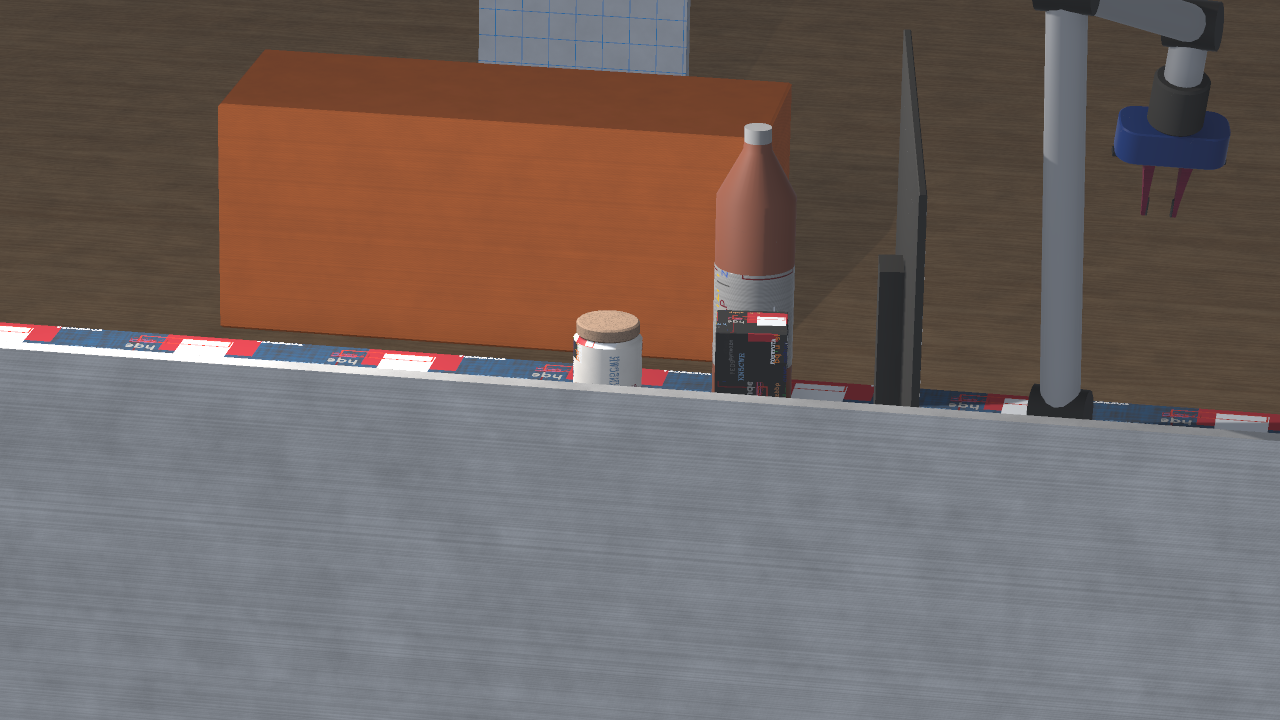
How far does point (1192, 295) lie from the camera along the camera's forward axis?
25.901 feet

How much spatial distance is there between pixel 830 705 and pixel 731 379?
0.49 meters

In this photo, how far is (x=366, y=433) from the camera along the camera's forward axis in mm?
4830

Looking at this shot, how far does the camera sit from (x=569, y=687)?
16.027ft

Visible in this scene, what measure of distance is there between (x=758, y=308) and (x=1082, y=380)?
2.08 meters

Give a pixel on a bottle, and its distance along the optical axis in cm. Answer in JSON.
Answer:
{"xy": [756, 237], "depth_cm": 548.8}

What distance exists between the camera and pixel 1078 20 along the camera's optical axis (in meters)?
5.07

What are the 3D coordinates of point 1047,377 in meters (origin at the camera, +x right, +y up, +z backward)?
(0.424, -0.018, -5.258)

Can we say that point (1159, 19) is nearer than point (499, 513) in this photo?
No

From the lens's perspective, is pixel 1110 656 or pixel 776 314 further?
pixel 776 314

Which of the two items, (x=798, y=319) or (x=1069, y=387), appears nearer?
(x=1069, y=387)

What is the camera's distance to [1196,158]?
564.2 cm

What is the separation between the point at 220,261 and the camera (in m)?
7.64

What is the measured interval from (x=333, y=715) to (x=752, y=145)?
0.90 m

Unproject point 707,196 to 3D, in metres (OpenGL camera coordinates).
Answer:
(0.100, 0.242, -7.479)

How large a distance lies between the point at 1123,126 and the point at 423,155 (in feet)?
6.83

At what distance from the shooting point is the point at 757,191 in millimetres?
5479

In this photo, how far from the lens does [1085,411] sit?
5272 millimetres
